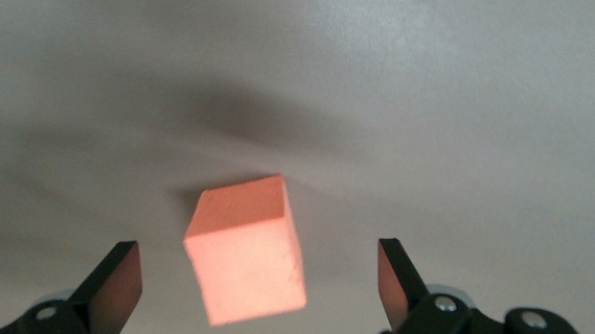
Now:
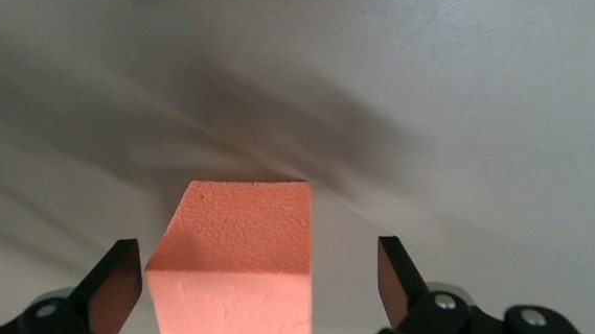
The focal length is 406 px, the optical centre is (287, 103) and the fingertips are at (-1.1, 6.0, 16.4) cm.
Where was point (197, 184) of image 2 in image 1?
[210, 188]
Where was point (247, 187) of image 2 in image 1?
[241, 186]
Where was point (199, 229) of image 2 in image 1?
[211, 215]
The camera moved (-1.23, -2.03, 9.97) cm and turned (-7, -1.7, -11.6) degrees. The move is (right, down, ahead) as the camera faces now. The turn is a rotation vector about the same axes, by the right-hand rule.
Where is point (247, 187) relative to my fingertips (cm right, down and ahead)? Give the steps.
Match in image 1: (241, 186)
Lens distortion: small
Corrected for the turn = (241, 186) rotated by (7, 1.7, 11.6) degrees = (243, 126)
Shift in y = 126 - 187 = -61 px
Pixels from centre = 126 - 103 = 23 px
Depth = (focal length * move down - pixels from centre * move ahead) / shift = (406 * (-2.03) - 23 * 9.97) / (-61) = (-824.18 - 229.31) / (-61) = -1053.49 / (-61) = 17.3 cm
Right of the camera = (x - centre x) * depth / focal length = (247 - 287) * 17.3 / 406 = -1.7 cm
Down from the camera = (y - centre y) * depth / focal length = (187 - 103) * 17.3 / 406 = 3.6 cm
From the fingertips = (right, down, depth) - fingertips = (-1.7, 3.6, 17.3) - (-1.1, 6.0, 16.4) = (-0.6, -2.4, 0.9) cm
Between the fingers? no
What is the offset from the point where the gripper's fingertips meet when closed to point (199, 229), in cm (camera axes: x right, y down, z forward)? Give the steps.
Match in image 1: (211, 215)
Lens distortion: small
Corrected for the turn = (211, 215) rotated by (7, 1.7, 11.6) degrees = (210, 147)
Shift in y = 147 - 229 = -82 px
Pixels from centre = 147 - 103 = 44 px
Depth = (focal length * move down - pixels from centre * move ahead) / shift = (406 * (-2.03) - 44 * 9.97) / (-82) = (-824.18 - 438.68) / (-82) = -1262.86 / (-82) = 15.4 cm
Right of the camera = (x - centre x) * depth / focal length = (199 - 287) * 15.4 / 406 = -3.3 cm
Down from the camera = (y - centre y) * depth / focal length = (229 - 103) * 15.4 / 406 = 4.8 cm
From the fingertips = (right, down, depth) - fingertips = (-3.3, 4.8, 15.4) - (-1.1, 6.0, 16.4) = (-2.2, -1.2, -1.0) cm
Between the fingers? maybe
